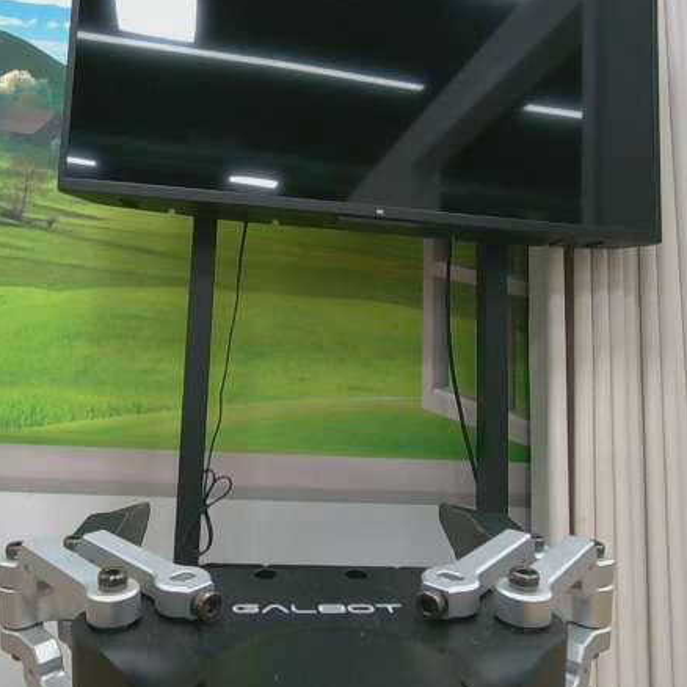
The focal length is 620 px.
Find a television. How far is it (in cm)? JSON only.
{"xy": [410, 112], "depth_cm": 96.0}
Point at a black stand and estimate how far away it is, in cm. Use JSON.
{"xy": [494, 253], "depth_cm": 108.7}
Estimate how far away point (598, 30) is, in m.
1.009
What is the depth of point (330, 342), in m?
1.167
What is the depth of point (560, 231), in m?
0.982
